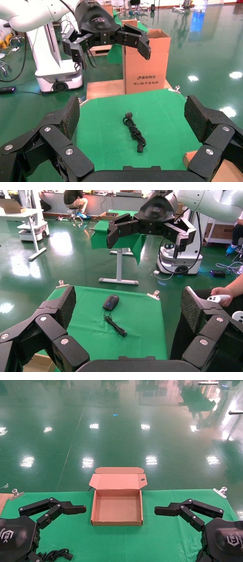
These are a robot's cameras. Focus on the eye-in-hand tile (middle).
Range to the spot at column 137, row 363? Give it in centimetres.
Close to 7.0 centimetres.
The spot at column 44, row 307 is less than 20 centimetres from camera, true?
yes
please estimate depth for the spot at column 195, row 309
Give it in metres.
About 0.127 metres from the camera.
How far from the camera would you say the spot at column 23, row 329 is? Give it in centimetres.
Roughly 9.6 centimetres from the viewpoint.
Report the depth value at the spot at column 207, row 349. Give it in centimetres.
Somewhere near 7.9 centimetres.
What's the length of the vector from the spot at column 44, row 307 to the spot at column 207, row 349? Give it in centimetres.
Roughly 10.6 centimetres.
